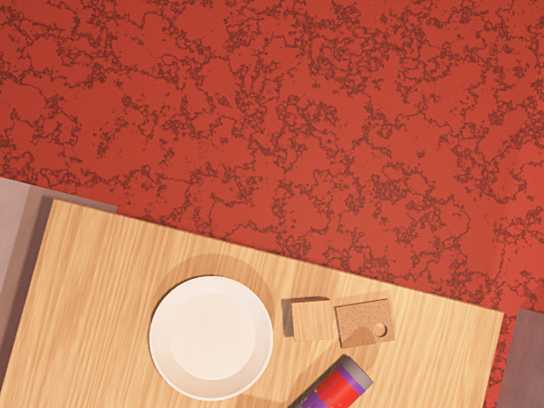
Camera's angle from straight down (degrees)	3°
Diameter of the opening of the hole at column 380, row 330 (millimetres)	20 mm
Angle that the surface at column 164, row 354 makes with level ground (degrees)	37°
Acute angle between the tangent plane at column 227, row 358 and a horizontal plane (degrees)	0°
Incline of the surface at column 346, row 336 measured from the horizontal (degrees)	0°
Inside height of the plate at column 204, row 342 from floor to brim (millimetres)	16 mm
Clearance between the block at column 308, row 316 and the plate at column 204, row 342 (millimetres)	28 mm
